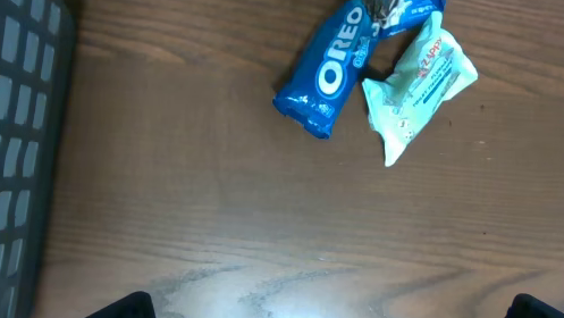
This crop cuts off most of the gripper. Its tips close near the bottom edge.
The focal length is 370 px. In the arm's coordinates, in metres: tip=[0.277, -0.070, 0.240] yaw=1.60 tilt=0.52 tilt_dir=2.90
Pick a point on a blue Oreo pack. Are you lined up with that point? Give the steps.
Blue Oreo pack: at (392, 8)
Going straight down, the gripper lands at: (286, 229)
Gap right in the image ≈ 0.087 m
Gap up in the image ≈ 0.195 m
Image right, in the arm's axes = (cos(yaw), sin(yaw)) = (cos(1.60), sin(1.60)) = (-0.029, 1.000)
Image up, in the arm's axes = (-sin(yaw), cos(yaw)) = (-1.000, -0.029)
Move = gap right · image right + gap up · image up = 0.087 · (-0.029, 1.000) + 0.195 · (-1.000, -0.029) = (-0.198, 0.081) m
New position = tip + move = (0.277, -0.070) + (-0.198, 0.081) = (0.079, 0.011) m
Distance to move = √((-0.198)² + 0.081²) = 0.214 m
Lined up (within 0.02 m)? 0.214 ≥ 0.02, so no
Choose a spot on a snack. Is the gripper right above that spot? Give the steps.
Snack: at (435, 70)
Going straight down, the gripper lands at: (286, 229)
Gap right in the image ≈ 0.125 m
Gap up in the image ≈ 0.141 m
Image right, in the arm's axes = (cos(yaw), sin(yaw)) = (cos(1.60), sin(1.60)) = (-0.029, 1.000)
Image up, in the arm's axes = (-sin(yaw), cos(yaw)) = (-1.000, -0.029)
Move = gap right · image right + gap up · image up = 0.125 · (-0.029, 1.000) + 0.141 · (-1.000, -0.029) = (-0.145, 0.121) m
New position = tip + move = (0.277, -0.070) + (-0.145, 0.121) = (0.132, 0.051) m
Distance to move = √((-0.145)² + 0.121²) = 0.189 m
Lined up (within 0.02 m)? 0.189 ≥ 0.02, so no
